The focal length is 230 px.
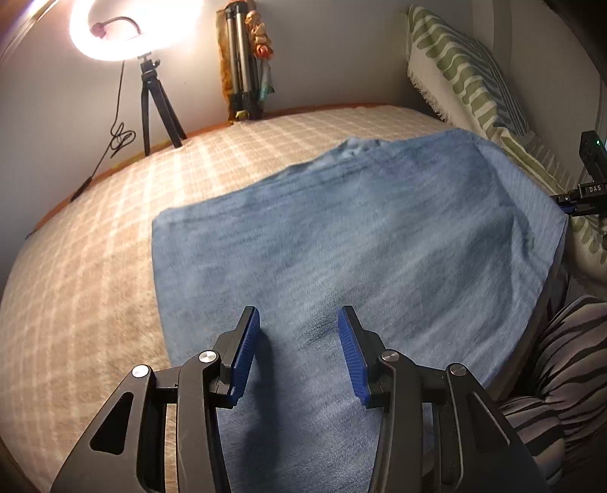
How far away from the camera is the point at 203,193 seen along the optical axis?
23.1 cm

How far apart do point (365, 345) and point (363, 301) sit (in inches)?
1.59

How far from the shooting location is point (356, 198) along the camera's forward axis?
18.3cm

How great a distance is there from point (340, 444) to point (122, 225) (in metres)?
0.284

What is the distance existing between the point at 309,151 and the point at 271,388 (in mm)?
271

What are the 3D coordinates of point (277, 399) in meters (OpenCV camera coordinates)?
(-0.011, 0.067, 0.092)

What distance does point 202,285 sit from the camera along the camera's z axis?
0.433 ft

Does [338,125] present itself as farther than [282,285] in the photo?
Yes

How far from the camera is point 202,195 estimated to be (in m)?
0.229

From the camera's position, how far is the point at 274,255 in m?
0.147

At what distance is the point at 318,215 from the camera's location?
170 mm

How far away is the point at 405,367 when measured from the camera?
6.9 cm

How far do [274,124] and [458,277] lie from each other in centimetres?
38.2

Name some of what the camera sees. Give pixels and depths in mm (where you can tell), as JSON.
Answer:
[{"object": "plaid bed cover", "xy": [87, 265]}, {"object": "folded tripod", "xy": [242, 60], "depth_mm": 330}, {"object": "lit ring light", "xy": [132, 27]}, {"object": "striped cushion", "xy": [561, 376]}, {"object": "green-patterned pillow", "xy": [474, 76]}]

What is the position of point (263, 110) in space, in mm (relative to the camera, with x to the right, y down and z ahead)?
(-80, -301, 425)

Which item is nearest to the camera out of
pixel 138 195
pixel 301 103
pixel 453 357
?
pixel 453 357

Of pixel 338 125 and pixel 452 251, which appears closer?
pixel 452 251

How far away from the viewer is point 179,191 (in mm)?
240
